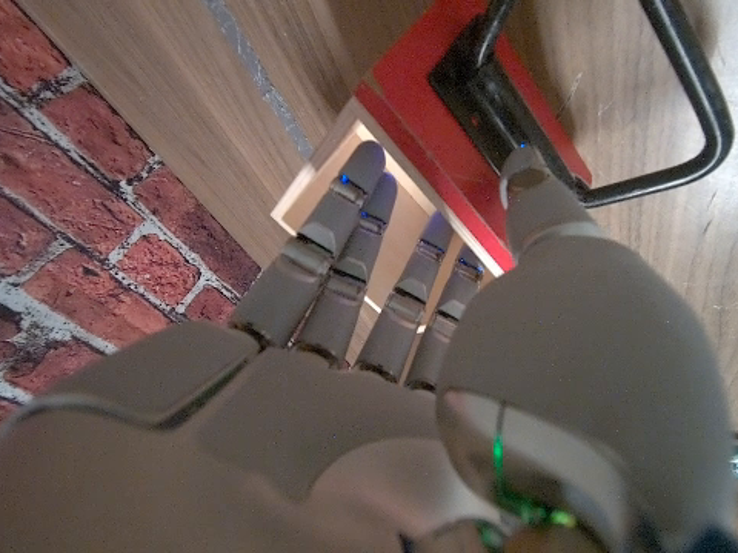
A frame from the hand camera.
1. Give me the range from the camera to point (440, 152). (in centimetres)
11.6 cm
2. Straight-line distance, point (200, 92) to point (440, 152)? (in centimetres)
28.2 cm
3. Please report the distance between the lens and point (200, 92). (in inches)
12.6 in
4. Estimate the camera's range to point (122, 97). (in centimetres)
39.8 cm
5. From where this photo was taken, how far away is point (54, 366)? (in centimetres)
41.8 cm
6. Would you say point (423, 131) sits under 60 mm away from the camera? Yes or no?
No
